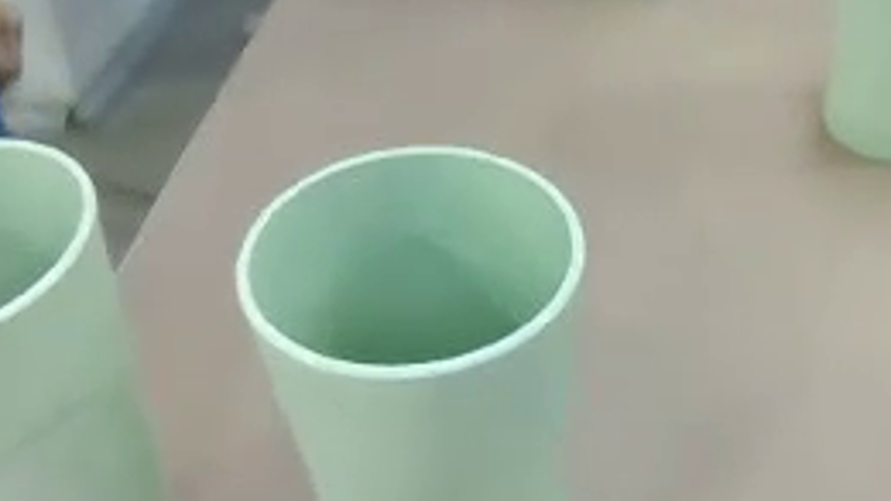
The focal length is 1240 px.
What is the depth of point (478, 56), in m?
0.680
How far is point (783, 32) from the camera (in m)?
0.696
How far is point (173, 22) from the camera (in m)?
2.569
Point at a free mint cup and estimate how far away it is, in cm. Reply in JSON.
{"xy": [412, 279], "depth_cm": 36.5}
